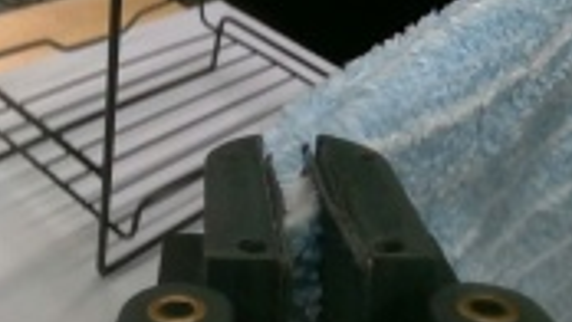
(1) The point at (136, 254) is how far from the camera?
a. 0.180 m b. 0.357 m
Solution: b
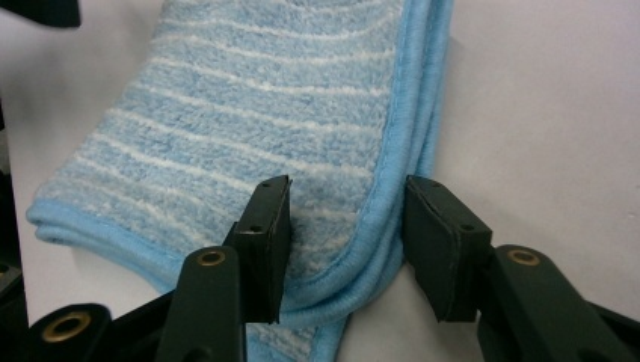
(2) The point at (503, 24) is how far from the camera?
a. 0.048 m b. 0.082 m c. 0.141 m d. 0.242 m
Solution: c
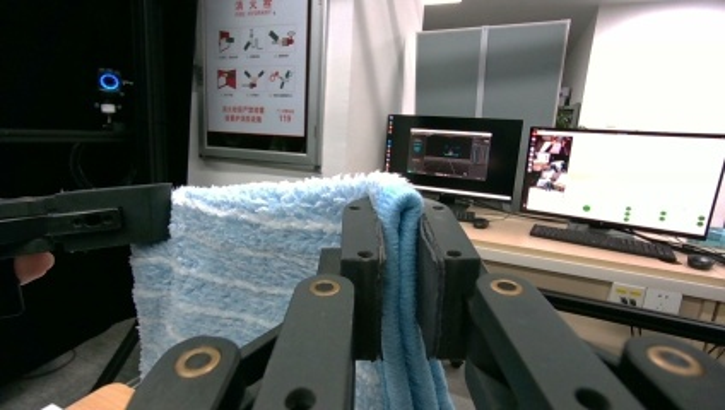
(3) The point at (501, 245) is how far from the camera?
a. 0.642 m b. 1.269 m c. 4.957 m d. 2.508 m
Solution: b
